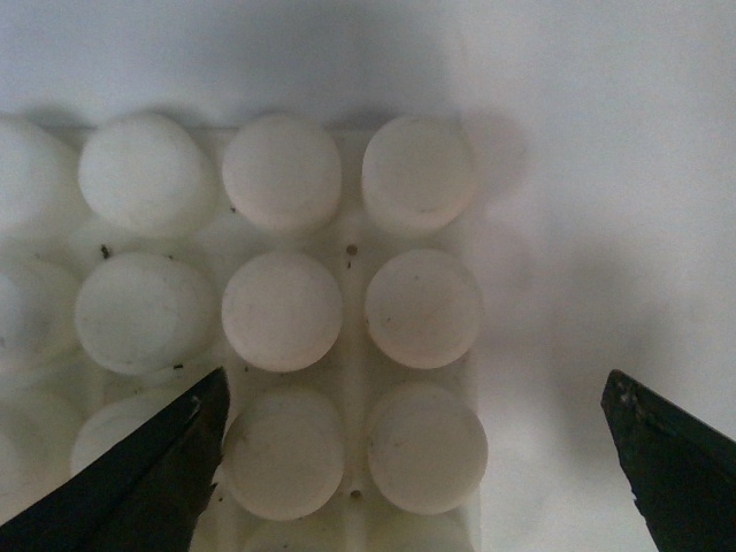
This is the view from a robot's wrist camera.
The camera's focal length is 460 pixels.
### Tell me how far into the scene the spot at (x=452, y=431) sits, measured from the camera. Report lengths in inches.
It's 4.0 inches away.

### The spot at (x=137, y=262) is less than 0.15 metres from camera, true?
yes

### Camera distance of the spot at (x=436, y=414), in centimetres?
Approximately 10.3 centimetres.

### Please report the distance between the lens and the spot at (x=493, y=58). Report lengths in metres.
The camera is 0.139 metres from the spot at (x=493, y=58).

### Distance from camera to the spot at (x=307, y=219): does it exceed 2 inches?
yes

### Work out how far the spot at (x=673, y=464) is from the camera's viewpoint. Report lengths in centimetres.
I'd estimate 7.9 centimetres.

